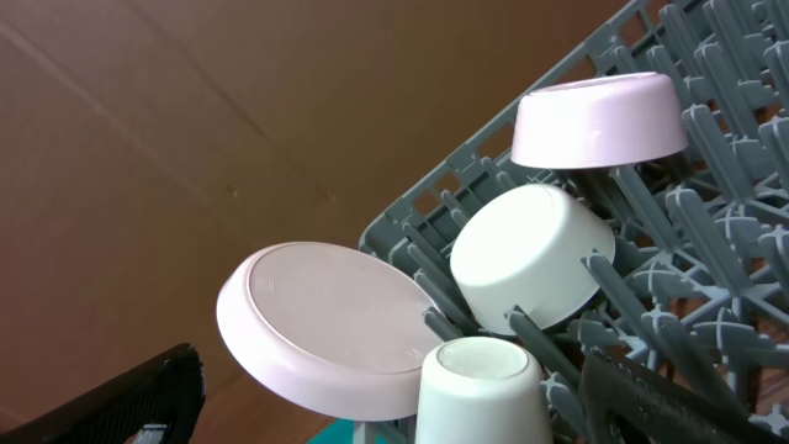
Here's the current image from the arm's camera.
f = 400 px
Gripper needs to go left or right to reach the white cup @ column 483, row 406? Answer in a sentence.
To line up with the white cup @ column 483, row 406, the gripper must shift right.
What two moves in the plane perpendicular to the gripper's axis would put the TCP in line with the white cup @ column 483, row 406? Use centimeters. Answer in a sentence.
To center the white cup @ column 483, row 406 on the tool axis, the gripper moves 3.9 cm right and 7.1 cm down.
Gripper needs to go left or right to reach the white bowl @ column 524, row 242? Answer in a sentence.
To line up with the white bowl @ column 524, row 242, the gripper must shift right.
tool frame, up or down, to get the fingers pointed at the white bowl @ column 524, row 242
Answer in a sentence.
For pointing at the white bowl @ column 524, row 242, the required vertical shift in the gripper's own frame is down.
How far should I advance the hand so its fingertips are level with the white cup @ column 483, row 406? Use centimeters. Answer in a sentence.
Projected onto the approach axis, the distance from the fingertips to the white cup @ column 483, row 406 comes to 4.9 cm.
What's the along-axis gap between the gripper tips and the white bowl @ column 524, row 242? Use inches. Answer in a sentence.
The forward distance from the fingertips along the gripper's axis to the white bowl @ column 524, row 242 is 6.1 in.
